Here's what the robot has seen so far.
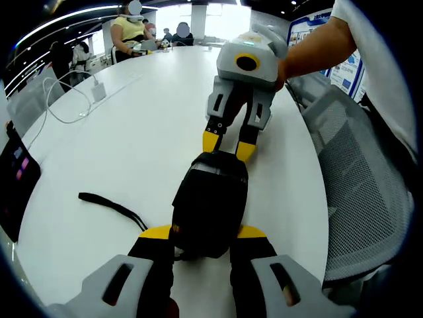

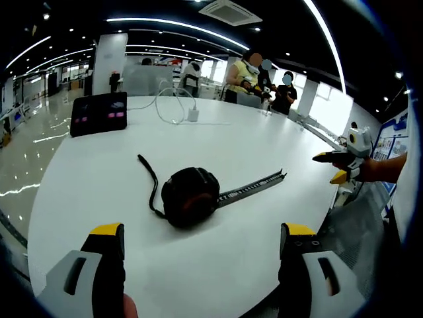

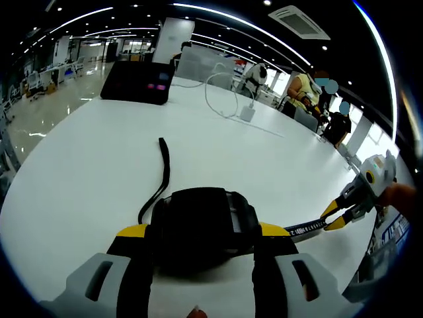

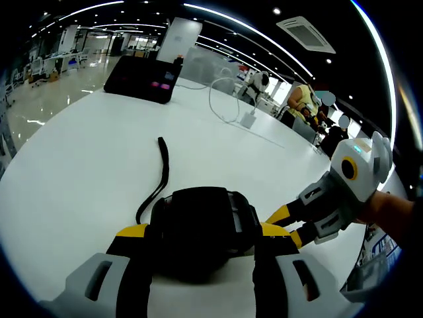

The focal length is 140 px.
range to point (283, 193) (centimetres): 28
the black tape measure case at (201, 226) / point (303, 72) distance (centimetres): 616
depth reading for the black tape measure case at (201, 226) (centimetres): 7
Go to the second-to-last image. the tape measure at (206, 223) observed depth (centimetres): 7
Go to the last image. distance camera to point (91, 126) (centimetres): 20
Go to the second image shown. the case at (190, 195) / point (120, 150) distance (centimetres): 27
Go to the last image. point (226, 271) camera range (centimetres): 12
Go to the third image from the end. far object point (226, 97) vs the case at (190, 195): point (226, 97)
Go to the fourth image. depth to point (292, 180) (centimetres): 35
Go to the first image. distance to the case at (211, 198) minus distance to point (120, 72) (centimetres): -46
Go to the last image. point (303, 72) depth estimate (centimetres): 358
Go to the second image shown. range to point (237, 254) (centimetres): 18
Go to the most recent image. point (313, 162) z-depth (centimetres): 66
